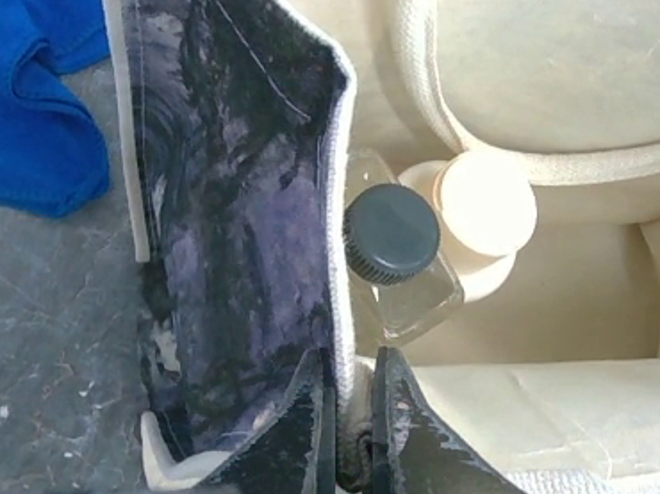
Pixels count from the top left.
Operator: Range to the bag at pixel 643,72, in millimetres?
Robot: 279 millimetres
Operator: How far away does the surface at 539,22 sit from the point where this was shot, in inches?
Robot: 10 inches
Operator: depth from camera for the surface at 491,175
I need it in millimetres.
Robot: 291 millimetres
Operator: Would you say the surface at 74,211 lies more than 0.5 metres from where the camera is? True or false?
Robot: false
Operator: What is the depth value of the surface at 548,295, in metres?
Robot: 0.45 metres
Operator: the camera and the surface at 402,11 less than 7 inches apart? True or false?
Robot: false
